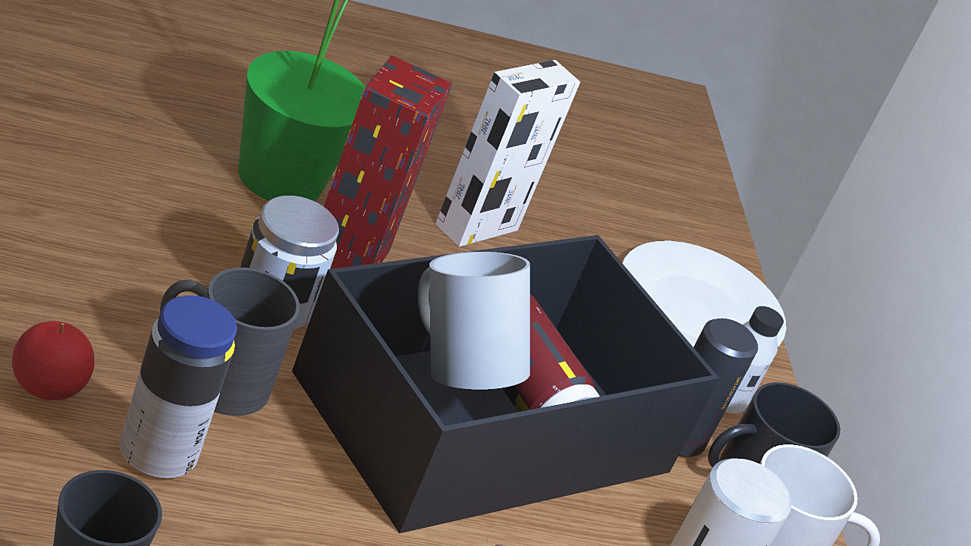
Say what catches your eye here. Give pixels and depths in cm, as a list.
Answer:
- jar [294,247]: 171.4 cm

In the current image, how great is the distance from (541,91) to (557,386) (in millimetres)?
332

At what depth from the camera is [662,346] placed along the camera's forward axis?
1780 millimetres

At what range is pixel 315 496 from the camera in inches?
64.02

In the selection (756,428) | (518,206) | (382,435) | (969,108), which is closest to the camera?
(382,435)

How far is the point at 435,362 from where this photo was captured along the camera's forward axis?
1661 millimetres

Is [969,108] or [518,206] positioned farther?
[969,108]

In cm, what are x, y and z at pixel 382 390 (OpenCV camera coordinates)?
(-8.5, 9.7, 162.0)

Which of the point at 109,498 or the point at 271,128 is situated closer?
the point at 109,498

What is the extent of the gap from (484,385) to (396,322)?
0.504ft

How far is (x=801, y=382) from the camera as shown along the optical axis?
2517 millimetres

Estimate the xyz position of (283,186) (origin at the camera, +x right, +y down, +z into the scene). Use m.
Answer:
(-0.197, -0.085, 1.908)

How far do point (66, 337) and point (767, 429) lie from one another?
0.627m

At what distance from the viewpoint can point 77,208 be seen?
1820 mm

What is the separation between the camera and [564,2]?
376.6 cm

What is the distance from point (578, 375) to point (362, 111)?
31.1 cm

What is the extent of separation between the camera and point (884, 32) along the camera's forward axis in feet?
13.534

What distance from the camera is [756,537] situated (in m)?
1.629
